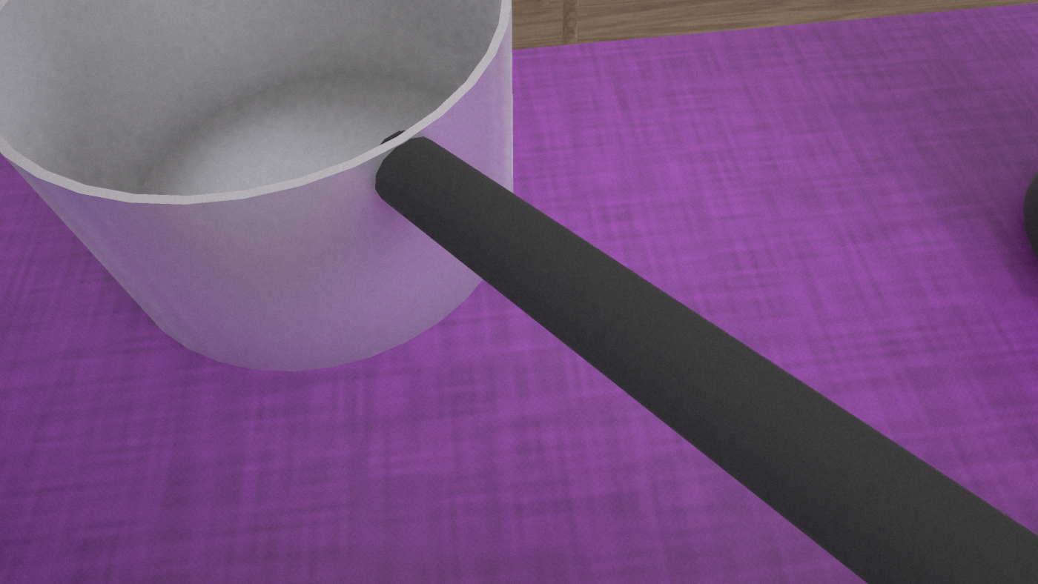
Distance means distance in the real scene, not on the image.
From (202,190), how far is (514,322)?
151 millimetres

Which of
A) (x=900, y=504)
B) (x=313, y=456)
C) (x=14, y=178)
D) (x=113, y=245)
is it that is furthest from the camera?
(x=14, y=178)

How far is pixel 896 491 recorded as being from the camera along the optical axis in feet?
0.368

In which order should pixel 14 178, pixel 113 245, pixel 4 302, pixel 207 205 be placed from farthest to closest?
1. pixel 14 178
2. pixel 4 302
3. pixel 113 245
4. pixel 207 205

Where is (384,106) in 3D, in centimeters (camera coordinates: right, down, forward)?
(-6.3, -8.7, 33.9)

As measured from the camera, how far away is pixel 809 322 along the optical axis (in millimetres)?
271

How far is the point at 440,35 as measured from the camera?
314 mm

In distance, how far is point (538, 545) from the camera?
0.228 metres

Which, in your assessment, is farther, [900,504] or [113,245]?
[113,245]

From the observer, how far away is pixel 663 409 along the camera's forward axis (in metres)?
0.139

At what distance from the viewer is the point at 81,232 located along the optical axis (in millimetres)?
215

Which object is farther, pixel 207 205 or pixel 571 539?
pixel 571 539

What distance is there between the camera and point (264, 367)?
0.865 ft

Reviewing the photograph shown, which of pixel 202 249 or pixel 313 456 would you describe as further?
pixel 313 456

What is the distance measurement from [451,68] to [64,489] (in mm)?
222

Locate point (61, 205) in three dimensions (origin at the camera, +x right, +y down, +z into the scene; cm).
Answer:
(-12.8, -2.4, 20.2)

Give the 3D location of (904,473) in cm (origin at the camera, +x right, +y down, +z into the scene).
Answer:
(6.1, 2.9, 11.4)

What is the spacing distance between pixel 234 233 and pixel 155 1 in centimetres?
15.5

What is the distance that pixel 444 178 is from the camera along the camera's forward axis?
0.601ft

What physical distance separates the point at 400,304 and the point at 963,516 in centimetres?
18.1

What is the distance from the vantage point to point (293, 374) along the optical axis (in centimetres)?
26.4

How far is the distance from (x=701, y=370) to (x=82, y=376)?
0.236 m
